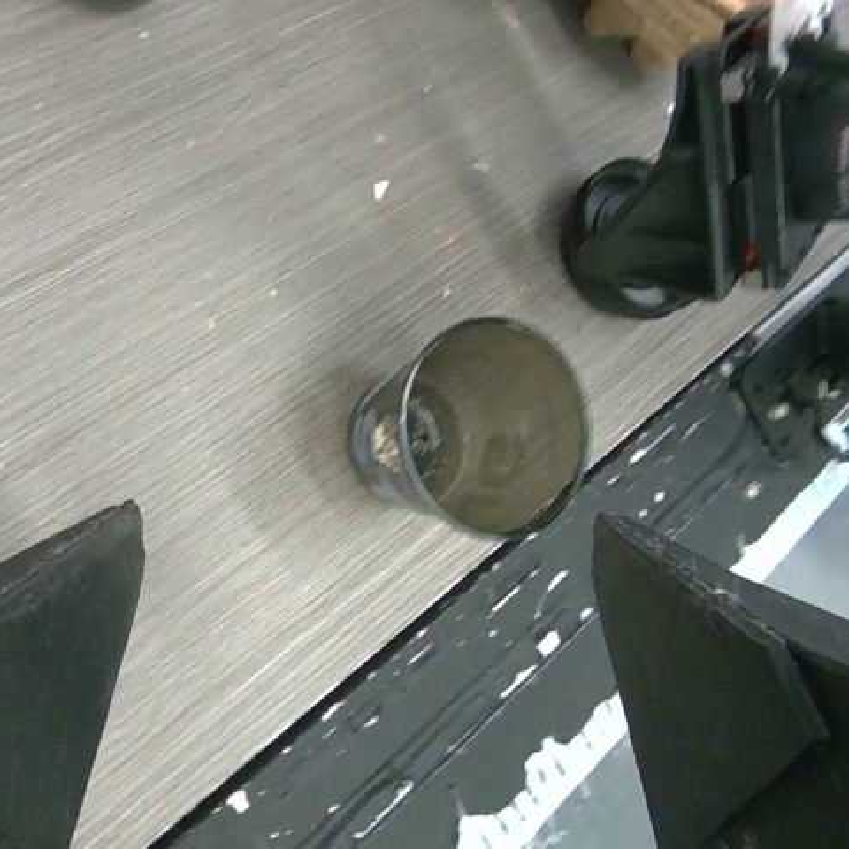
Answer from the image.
What advance is still needed to bring the fingertips level with the outer cup? Use cm. -> roughly 16.3 centimetres
From the wrist camera, does the outer cup show up left or right of the gripper? -> right
